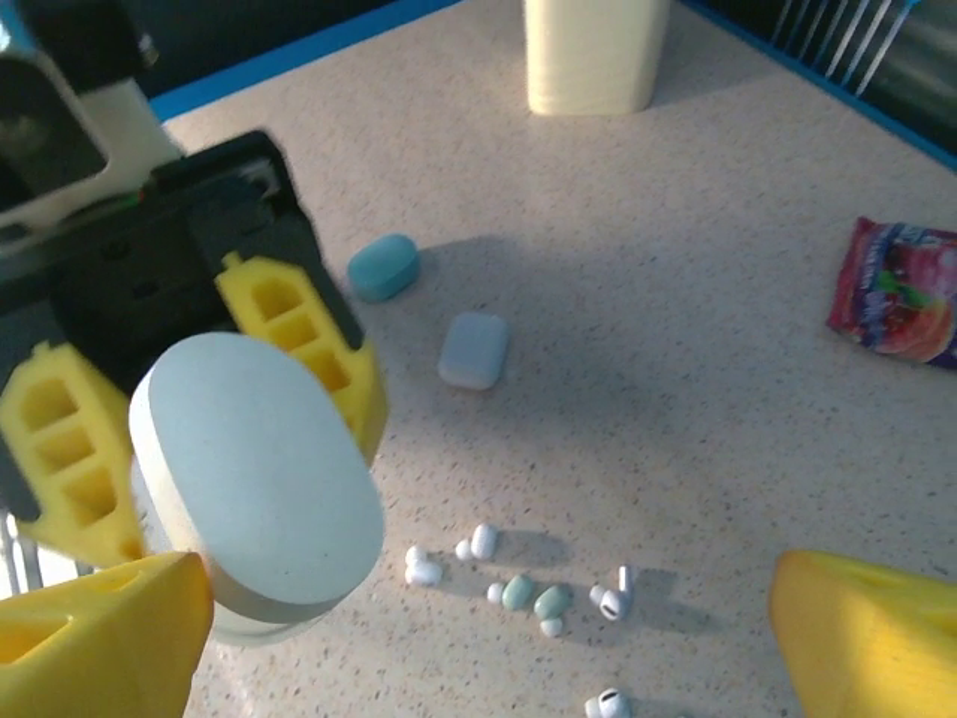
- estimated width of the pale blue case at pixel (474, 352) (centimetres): 4.6
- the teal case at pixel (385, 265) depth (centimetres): 45.0
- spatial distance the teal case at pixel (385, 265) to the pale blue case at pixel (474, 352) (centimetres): 10.4
